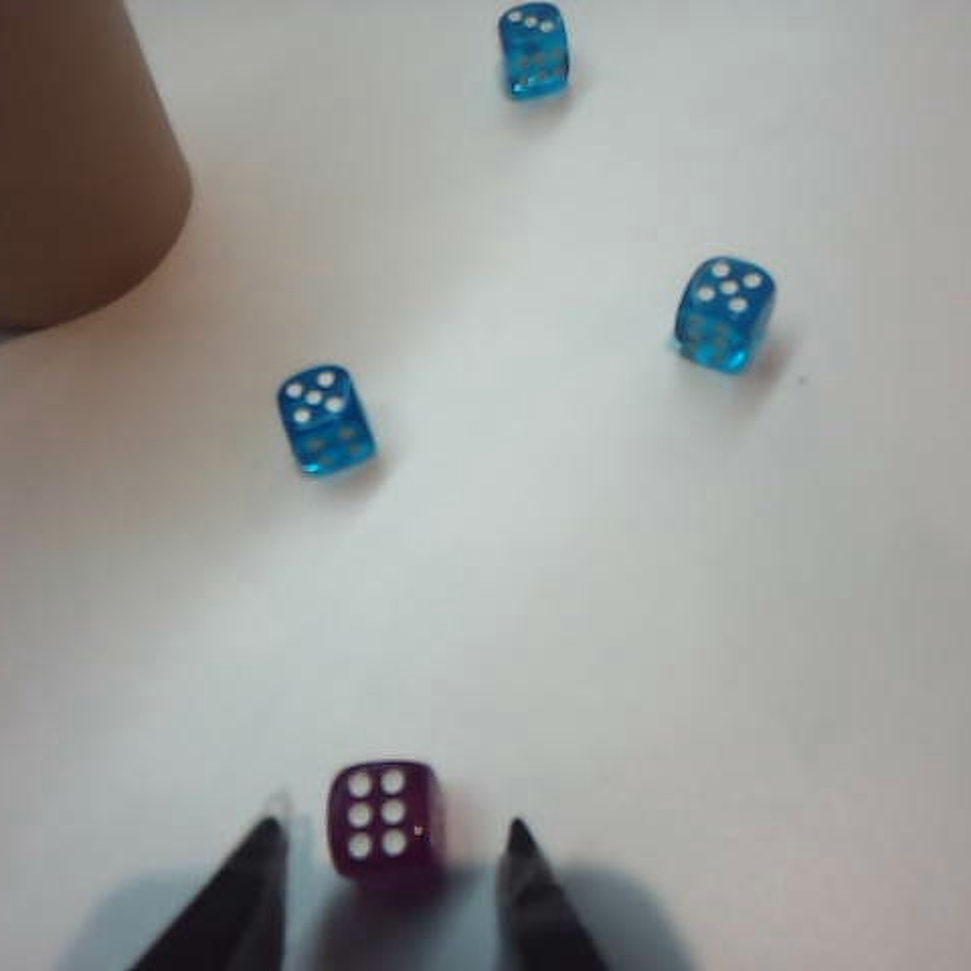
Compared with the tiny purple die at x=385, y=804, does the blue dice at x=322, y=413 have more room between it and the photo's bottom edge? yes
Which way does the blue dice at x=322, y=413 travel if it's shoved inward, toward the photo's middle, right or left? right
